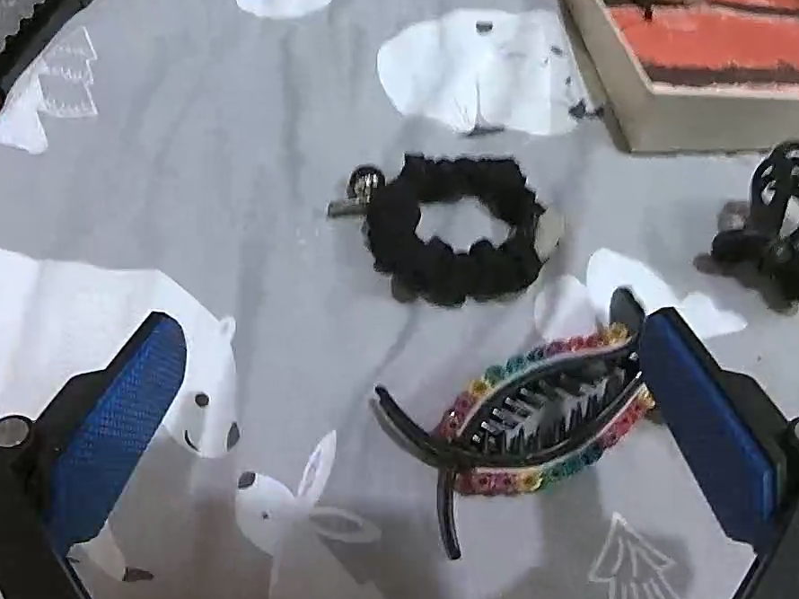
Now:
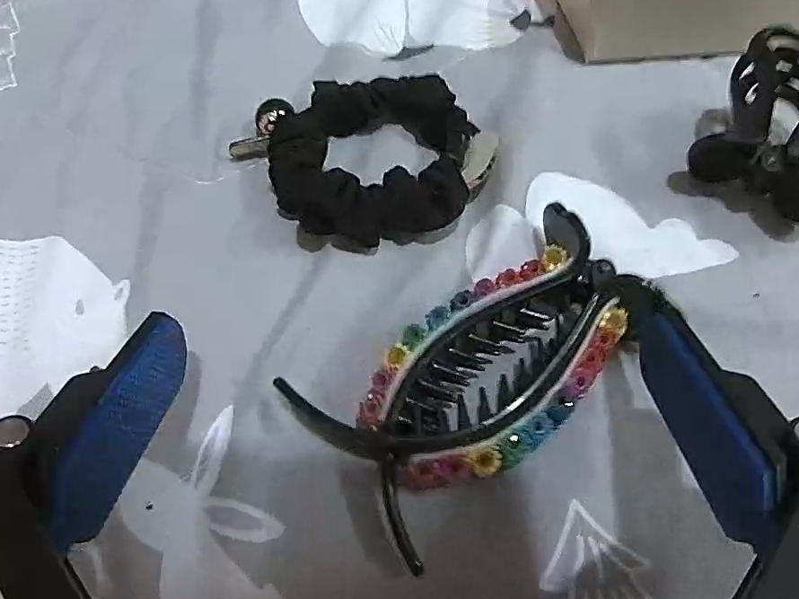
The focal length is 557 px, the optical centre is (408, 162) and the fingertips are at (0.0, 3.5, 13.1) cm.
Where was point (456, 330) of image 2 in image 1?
[530, 377]
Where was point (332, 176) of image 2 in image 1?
[433, 246]
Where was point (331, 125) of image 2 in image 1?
[421, 195]
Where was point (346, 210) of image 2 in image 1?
[441, 274]
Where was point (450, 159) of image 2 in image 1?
[524, 235]
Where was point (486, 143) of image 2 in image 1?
[553, 223]
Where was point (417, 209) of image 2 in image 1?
[499, 276]
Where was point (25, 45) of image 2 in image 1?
[102, 74]
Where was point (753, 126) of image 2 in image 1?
[768, 222]
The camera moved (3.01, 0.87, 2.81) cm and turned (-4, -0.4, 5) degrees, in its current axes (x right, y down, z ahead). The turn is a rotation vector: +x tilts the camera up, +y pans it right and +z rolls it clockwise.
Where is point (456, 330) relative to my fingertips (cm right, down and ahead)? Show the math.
Match in image 1: (530, 377)
Lens distortion: too large to triangulate
Depth by eye ≈ 11.4 cm
Right of the camera ≈ 1.0 cm
Down from the camera ≈ 3.6 cm
From the fingertips = (right, down, depth) - fingertips = (1.0, 3.6, 11.4) - (0.0, 3.5, 13.1) = (1.0, 0.1, -1.7) cm
Between the fingers? yes
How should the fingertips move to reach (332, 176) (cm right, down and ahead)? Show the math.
Match in image 1: (433, 246)
Lens distortion: small
With the camera's turn undone = (433, 246) rotated by (4, 0.4, -5) degrees = (442, 204)
Shift in x = 442 - 332 = 110 px
Pixels from centre = 442 - 408 = 34 px
Depth = (focal length × move right - pixels from centre × move ahead) / shift = (557 × 3.01 - 34 × 2.81) / 110 = (1676.57 - 95.54) / 110 = 1581.03 / 110 = 14.4 cm
Right of the camera = (x - centre x) × depth / focal length = (332 - 408) × 14.4 / 557 = -2.0 cm
Down from the camera = (y - centre y) × depth / focal length = (176 - 162) × 14.4 / 557 = 0.4 cm
From the fingertips = (right, down, depth) - fingertips = (-2.0, 0.4, 14.4) - (0.0, 3.5, 13.1) = (-2.0, -3.1, 1.3) cm
Between the fingers? no
